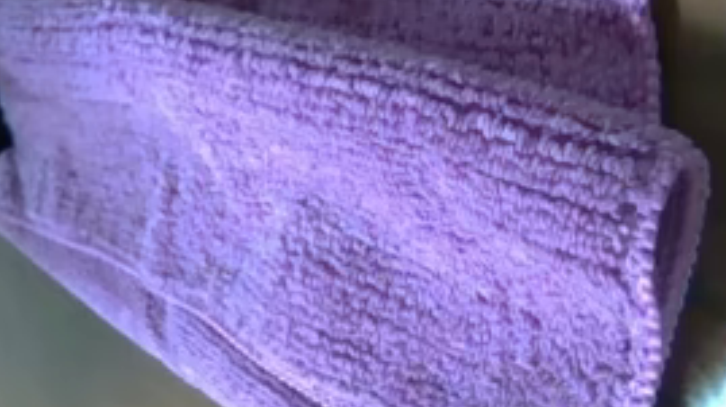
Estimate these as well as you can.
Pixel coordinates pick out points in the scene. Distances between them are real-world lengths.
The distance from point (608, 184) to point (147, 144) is 146 millimetres.
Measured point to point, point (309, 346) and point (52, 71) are 124 millimetres apart.
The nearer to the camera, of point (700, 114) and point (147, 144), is point (700, 114).
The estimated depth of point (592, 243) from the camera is 124 millimetres.
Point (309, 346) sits 188 millimetres from the camera.
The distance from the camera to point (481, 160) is 136 millimetres.
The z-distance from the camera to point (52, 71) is 259 millimetres.
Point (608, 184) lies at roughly 119 millimetres from the camera.
